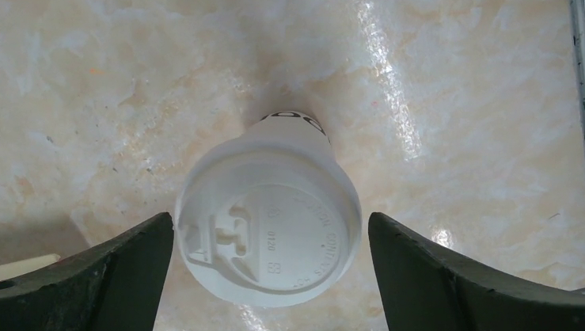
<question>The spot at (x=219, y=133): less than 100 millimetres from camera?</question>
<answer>no</answer>
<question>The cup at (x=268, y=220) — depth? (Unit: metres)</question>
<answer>I'd estimate 0.150 metres.</answer>
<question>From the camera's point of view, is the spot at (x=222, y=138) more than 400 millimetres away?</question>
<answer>no</answer>
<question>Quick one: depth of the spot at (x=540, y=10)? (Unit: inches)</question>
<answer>It's roughly 8.7 inches from the lens.</answer>
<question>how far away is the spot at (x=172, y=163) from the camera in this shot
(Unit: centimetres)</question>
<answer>Close to 27.4 centimetres.</answer>
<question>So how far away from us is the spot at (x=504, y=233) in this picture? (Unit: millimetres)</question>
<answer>288 millimetres or so.</answer>
